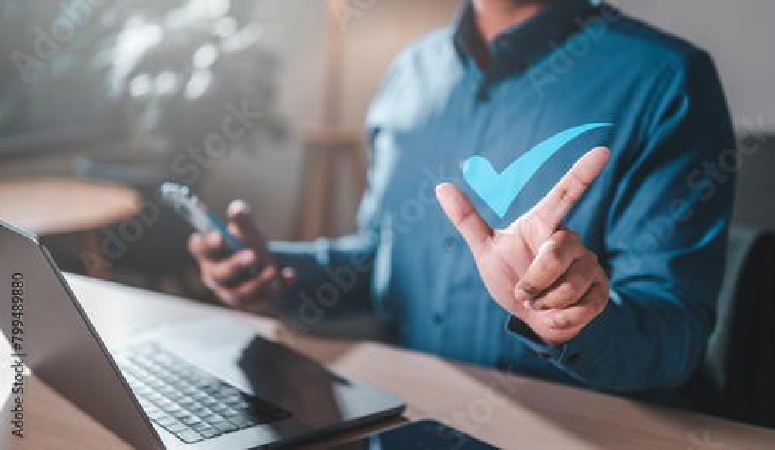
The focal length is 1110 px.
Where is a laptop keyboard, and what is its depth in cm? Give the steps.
Position in the image: (189, 396)
Endpoints: (117, 362), (289, 416)
Size in pixels = √((289 - 117)² + (416 - 362)²) = 180 px
Real size ≈ 18.5 cm
Distance from the camera = focal length × real size / size in pixels = 1110 × 18.5 / 180 = 114.1 cm
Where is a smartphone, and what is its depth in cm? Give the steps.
Position in the image: (197, 214)
Endpoints: (161, 185), (241, 249)
Size in pixels = √((241 - 161)² + (249 - 185)²) = 102 px
Real size ≈ 12.0 cm
Distance from the camera = focal length × real size / size in pixels = 1110 × 12.0 / 102 = 130.6 cm
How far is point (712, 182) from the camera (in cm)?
120.2
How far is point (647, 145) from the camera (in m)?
1.170
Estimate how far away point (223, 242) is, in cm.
135.5
